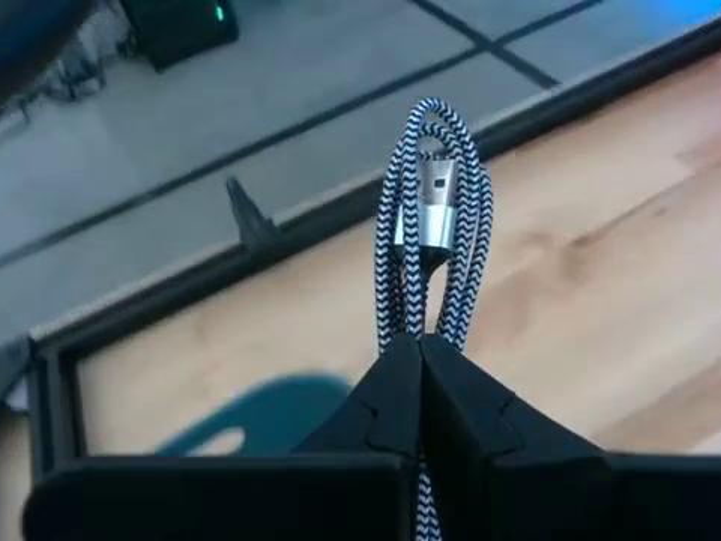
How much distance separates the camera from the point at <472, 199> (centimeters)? The point at <472, 199> appears at a camera distance of 12.6 centimeters.
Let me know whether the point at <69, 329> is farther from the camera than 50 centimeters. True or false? false
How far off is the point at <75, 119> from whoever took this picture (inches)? The estimated depth of the point at <75, 119> from the camera is 92.4 inches.
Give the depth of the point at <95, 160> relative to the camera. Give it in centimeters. The distance between the lens and the point at <95, 160> is 210.0 centimeters.
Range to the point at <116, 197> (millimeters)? The z-distance from the camera to the point at <116, 197> is 1912 millimeters.
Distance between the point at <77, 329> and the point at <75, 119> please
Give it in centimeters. From the point at <77, 329> to the point at <75, 119> it is 245.5 centimeters.
